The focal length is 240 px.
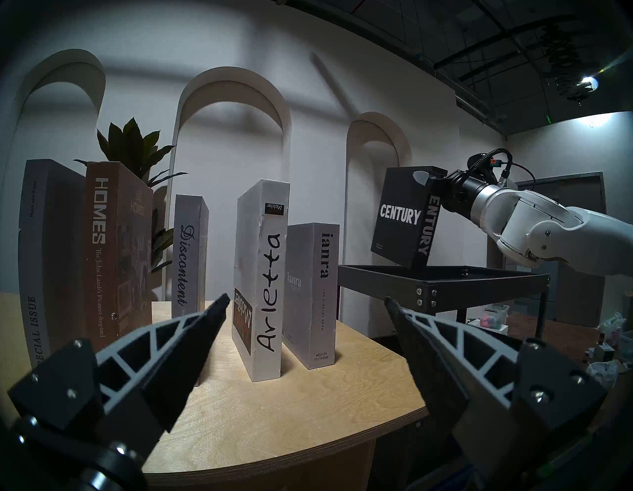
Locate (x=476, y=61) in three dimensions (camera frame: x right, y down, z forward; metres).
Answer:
(2.645, -3.003, 3.289)

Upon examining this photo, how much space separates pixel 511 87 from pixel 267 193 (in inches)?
232.77

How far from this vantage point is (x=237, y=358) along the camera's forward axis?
0.37 m

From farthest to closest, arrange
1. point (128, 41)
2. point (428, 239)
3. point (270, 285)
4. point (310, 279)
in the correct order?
point (128, 41), point (428, 239), point (310, 279), point (270, 285)

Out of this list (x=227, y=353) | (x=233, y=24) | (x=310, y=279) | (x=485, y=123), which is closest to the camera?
(x=310, y=279)

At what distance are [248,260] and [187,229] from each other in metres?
0.10

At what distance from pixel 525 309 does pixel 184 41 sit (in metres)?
5.68

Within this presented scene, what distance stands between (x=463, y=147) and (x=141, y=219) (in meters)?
3.81

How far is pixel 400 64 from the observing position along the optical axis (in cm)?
229.6

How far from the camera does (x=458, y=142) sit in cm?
271.3

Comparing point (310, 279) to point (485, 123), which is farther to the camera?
point (485, 123)

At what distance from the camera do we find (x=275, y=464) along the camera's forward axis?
18.7 centimetres

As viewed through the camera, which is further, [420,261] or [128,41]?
[128,41]

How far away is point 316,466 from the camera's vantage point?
244 mm

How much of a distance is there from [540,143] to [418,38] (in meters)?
2.71

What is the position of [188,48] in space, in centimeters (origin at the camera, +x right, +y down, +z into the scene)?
(-88.2, -136.1, 139.4)

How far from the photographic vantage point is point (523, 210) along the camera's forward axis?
12.23 inches

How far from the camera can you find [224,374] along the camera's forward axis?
31.9 cm

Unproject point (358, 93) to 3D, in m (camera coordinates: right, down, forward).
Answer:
(0.380, -1.351, 2.041)

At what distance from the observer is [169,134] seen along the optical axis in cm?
138.2

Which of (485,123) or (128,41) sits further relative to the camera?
(485,123)

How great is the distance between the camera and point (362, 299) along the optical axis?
2.24m

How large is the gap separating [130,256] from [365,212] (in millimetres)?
2172
